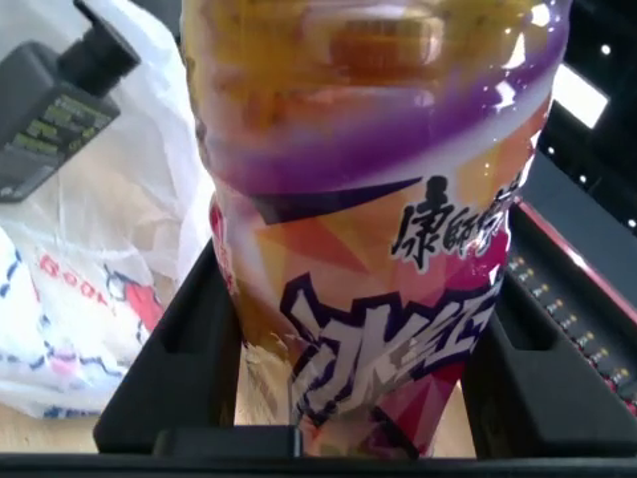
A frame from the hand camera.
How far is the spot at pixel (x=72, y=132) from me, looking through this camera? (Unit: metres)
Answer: 0.263
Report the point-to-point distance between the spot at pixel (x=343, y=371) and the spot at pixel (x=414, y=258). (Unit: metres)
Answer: 0.026
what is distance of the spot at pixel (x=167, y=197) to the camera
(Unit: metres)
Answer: 0.377
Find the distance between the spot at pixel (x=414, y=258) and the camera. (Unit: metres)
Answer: 0.067
